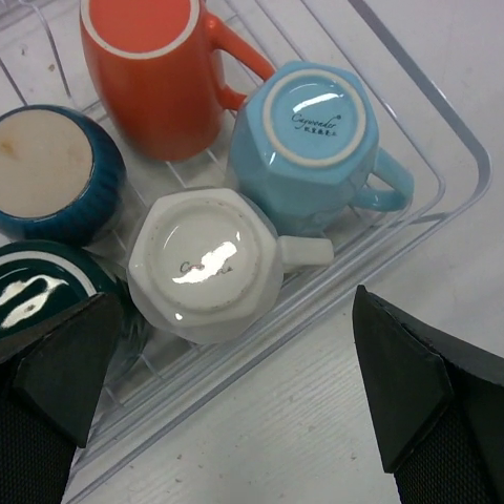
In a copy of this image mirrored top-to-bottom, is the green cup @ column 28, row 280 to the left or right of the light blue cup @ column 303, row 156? left
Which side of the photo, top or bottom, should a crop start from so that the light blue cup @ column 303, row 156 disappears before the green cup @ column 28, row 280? top
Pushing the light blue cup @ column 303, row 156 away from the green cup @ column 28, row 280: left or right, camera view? right
